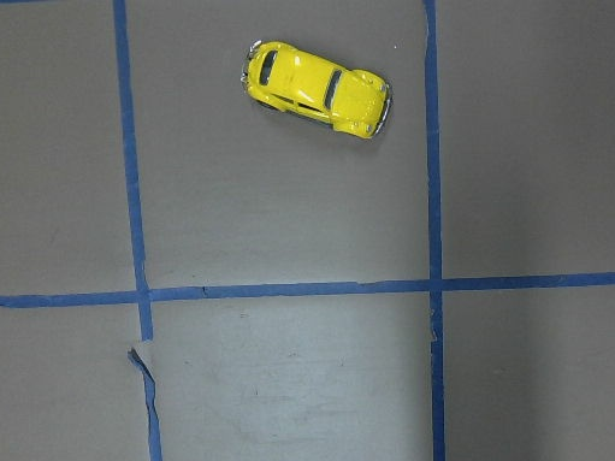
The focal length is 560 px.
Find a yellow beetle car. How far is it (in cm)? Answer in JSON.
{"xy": [317, 90], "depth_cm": 41.4}
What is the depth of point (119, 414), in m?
0.477
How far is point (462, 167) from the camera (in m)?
0.447
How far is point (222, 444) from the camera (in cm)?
47.9
